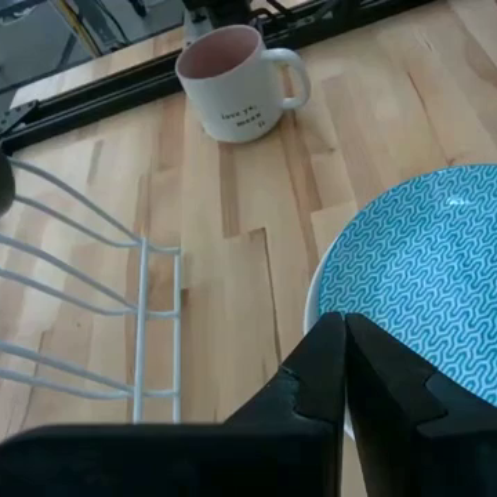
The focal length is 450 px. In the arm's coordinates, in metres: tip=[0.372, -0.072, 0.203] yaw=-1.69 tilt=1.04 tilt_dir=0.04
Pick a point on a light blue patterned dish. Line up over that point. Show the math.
Light blue patterned dish: at (490, 261)
Going straight down, the gripper lands at: (413, 492)
Offset right in the image ≈ 0.077 m
Offset up in the image ≈ 0.136 m
Image right, in the arm's axes = (cos(yaw), sin(yaw)) = (cos(-1.69), sin(-1.69)) = (-0.119, -0.993)
Image up, in the arm's axes = (-sin(yaw), cos(yaw)) = (0.993, -0.119)
Move = offset right * image right + offset up * image up = 0.077 * (-0.119, -0.993) + 0.136 * (0.993, -0.119) = (0.126, -0.093) m
Goal = tip + move = (0.372, -0.072) + (0.126, -0.093) = (0.498, -0.165) m
Length of the move = sqrt(0.126^2 + (-0.093)^2) = 0.157 m
Lined up already (within 0.02 m)? 0.157 >= 0.02, so no
